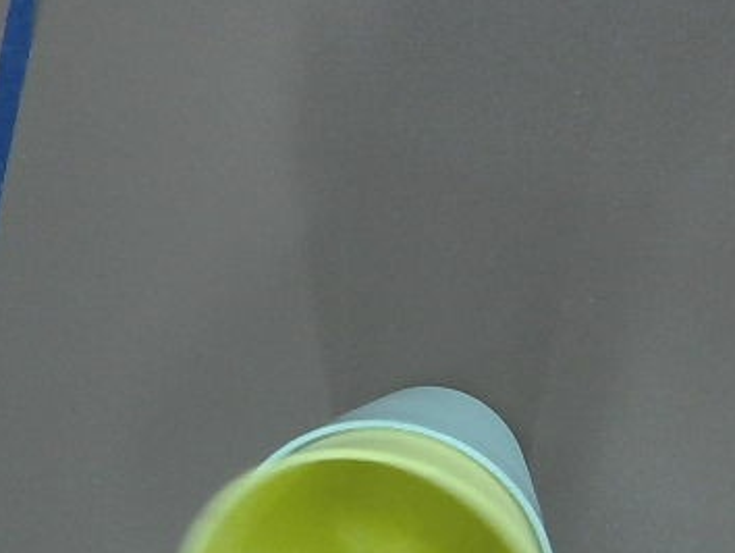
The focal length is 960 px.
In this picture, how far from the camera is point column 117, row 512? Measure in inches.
12.6
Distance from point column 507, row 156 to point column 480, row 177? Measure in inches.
0.4
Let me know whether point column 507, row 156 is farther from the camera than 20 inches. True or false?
false
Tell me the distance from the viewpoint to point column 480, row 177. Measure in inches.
11.4
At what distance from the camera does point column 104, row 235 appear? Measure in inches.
12.2
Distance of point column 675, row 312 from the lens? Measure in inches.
11.2
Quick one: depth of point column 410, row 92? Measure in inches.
11.4
